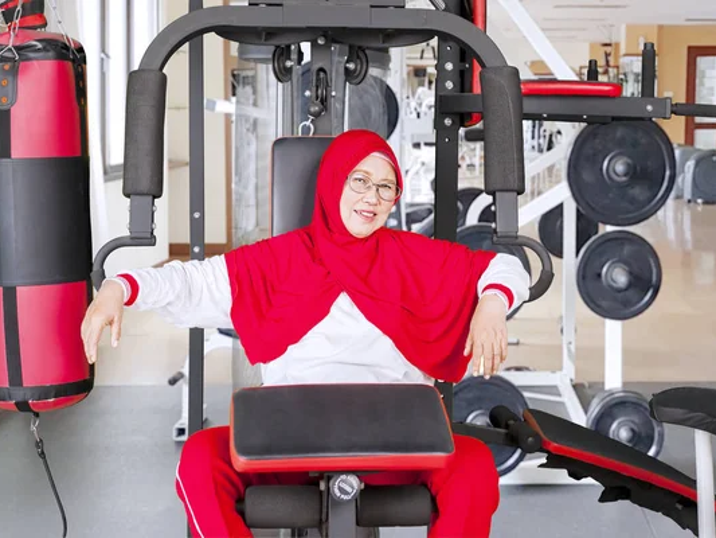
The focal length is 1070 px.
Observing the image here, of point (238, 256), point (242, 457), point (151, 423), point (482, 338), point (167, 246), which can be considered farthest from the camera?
point (167, 246)

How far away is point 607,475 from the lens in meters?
2.35

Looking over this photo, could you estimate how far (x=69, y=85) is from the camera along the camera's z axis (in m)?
2.12

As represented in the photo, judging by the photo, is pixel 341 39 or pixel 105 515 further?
pixel 105 515

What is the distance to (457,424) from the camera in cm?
232

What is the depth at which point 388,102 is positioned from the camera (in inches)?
168

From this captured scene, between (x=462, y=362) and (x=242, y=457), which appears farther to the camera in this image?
(x=462, y=362)

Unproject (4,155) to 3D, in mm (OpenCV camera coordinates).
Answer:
(-693, -223, 2092)

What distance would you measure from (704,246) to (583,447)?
21.3 ft

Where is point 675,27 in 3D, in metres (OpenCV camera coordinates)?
(5.36, -4.08, 18.11)

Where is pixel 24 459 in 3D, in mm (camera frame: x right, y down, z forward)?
(-1049, 599, 3359)

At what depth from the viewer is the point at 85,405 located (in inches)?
158

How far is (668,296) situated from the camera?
6323 millimetres

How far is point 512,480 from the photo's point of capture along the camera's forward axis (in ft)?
10.2

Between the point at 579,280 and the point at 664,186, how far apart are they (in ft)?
1.50

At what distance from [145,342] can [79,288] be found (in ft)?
9.88

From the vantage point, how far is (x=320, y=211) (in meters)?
1.99

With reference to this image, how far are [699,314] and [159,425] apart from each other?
3251 millimetres

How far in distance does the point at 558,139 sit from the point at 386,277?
6249 millimetres

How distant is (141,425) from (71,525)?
95 cm

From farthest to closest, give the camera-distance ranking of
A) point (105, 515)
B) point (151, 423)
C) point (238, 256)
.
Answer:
point (151, 423), point (105, 515), point (238, 256)

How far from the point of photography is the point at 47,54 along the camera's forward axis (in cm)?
206

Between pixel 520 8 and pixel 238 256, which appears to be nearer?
pixel 238 256
